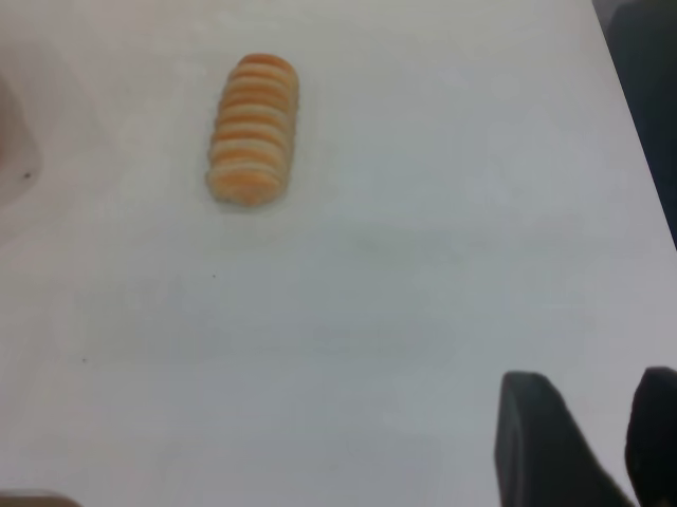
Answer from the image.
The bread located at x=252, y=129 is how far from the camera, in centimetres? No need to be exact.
Close to 50 cm.
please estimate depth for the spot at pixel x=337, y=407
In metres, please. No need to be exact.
About 0.43 m.
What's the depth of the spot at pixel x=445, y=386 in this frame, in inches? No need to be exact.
Its depth is about 17 in.
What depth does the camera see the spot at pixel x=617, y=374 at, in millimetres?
The spot at pixel x=617, y=374 sits about 452 mm away.
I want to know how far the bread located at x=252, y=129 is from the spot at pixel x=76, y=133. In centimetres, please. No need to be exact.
About 16 cm.
